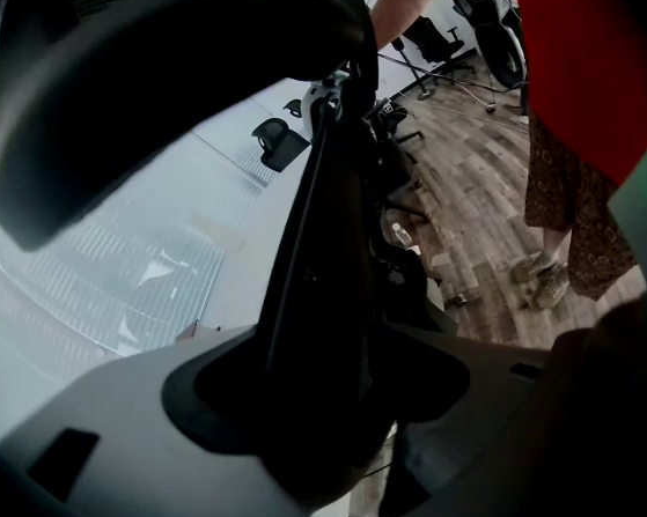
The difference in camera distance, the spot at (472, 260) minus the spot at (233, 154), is -13 centimetres.
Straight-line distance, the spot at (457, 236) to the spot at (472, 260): 19 centimetres.
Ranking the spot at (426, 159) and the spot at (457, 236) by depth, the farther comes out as the spot at (426, 159).
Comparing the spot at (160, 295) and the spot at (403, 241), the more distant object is the spot at (403, 241).
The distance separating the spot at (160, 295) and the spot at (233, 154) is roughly 94 centimetres.
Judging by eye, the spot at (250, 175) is 101 centimetres from the camera.
